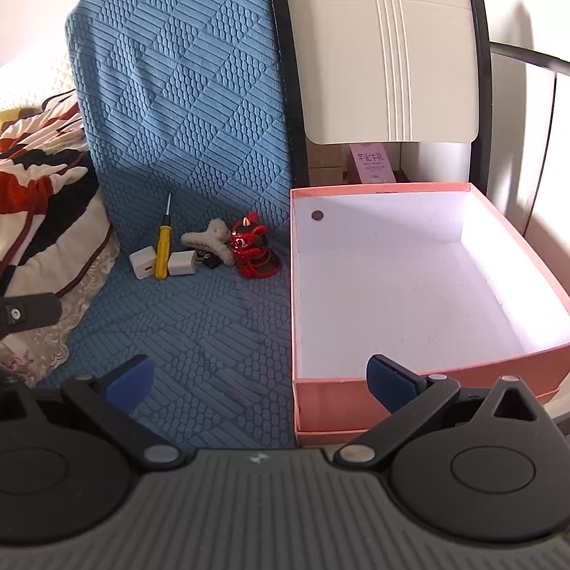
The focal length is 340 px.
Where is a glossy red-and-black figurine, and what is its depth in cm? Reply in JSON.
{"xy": [256, 260], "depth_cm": 46.9}
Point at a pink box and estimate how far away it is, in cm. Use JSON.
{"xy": [418, 274], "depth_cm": 43.6}
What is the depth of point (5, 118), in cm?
101.9
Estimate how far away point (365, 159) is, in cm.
118.7
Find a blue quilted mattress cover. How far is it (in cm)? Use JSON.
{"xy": [178, 84], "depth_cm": 39.7}
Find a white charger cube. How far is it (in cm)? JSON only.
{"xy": [143, 258], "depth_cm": 51.5}
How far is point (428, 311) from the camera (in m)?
0.386
